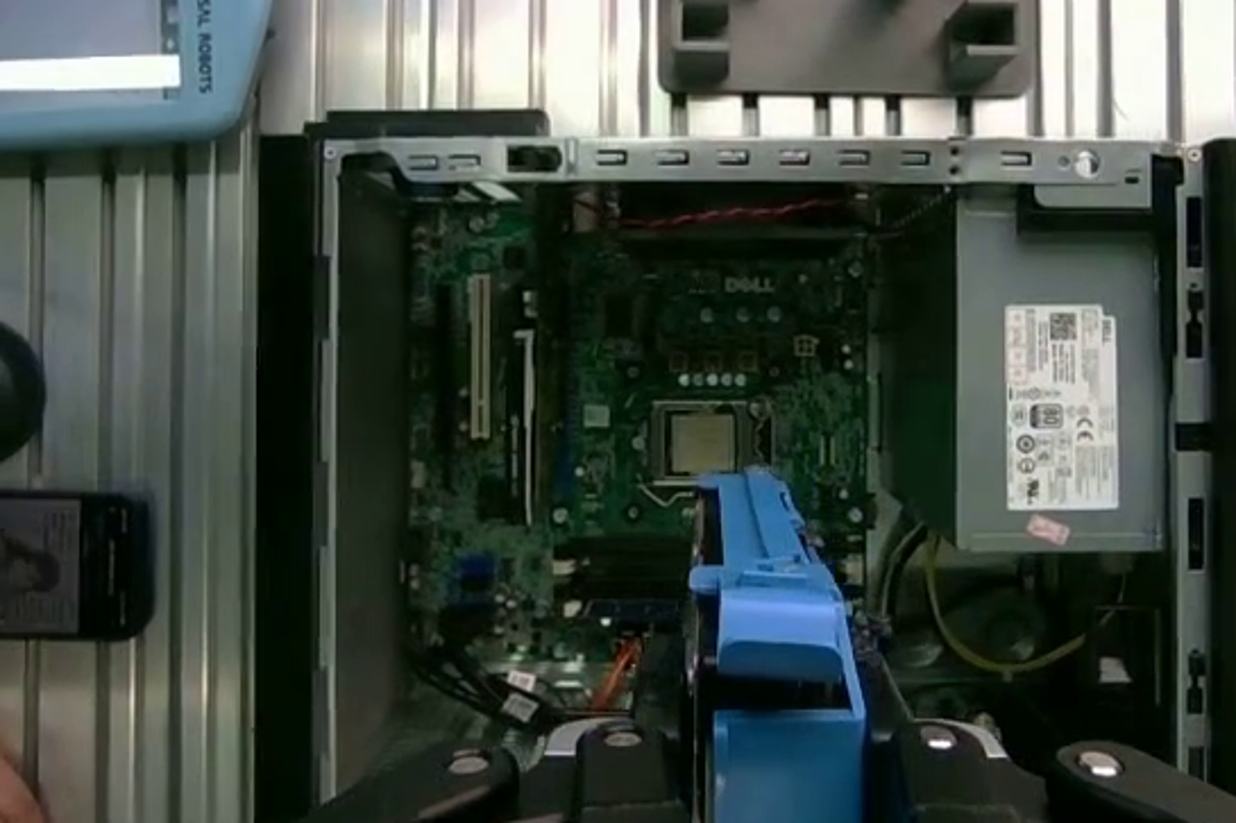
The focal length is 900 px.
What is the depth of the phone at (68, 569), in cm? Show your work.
Real size ≈ 7.7 cm
Edge pixels: (68, 495), (68, 638)
Size in the image = 638 − 495 = 143 px
Distance = focal length × real size / size in the image = 900 × 7.7 / 143 = 48.5 cm
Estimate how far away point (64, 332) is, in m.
0.492
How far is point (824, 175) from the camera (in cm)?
32.6
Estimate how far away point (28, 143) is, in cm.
46.6
